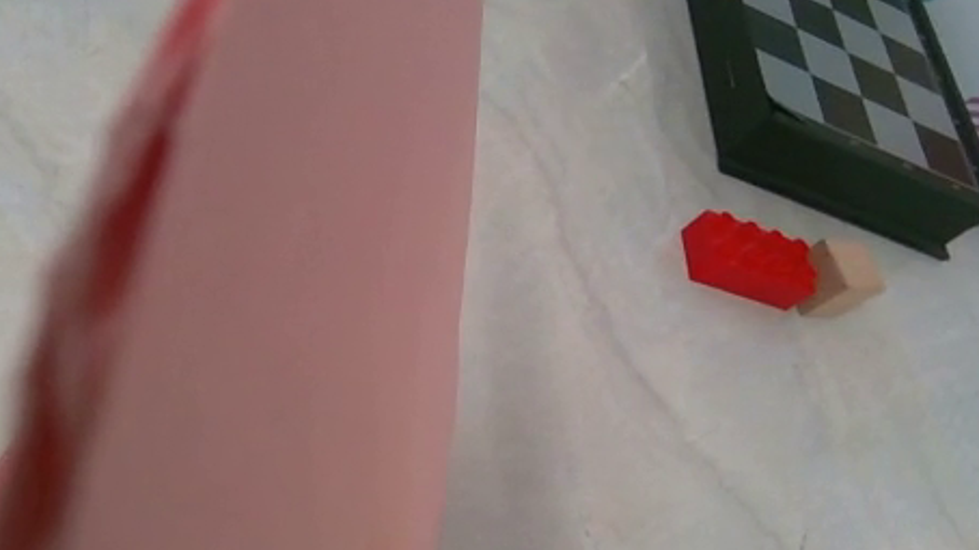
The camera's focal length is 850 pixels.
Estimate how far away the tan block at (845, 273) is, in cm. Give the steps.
True size ≈ 3.7 cm
Endpoints: (838, 314), (851, 242)
Size in pixels = √((851 - 838)² + (314 - 242)²) = 73 px
Distance from the camera = focal length × true size / size in pixels = 850 × 3.7 / 73 = 43.1 cm
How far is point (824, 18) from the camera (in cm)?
52.2
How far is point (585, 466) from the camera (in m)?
0.338
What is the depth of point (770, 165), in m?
0.469
